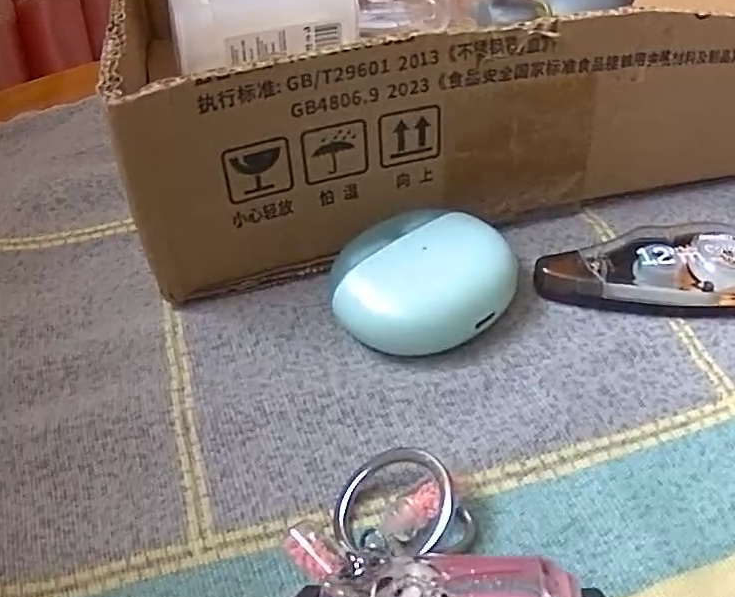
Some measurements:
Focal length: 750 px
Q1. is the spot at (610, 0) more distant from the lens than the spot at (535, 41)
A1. yes

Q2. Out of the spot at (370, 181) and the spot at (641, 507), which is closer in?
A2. spot at (641, 507)

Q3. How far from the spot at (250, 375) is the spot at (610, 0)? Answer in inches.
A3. 8.5

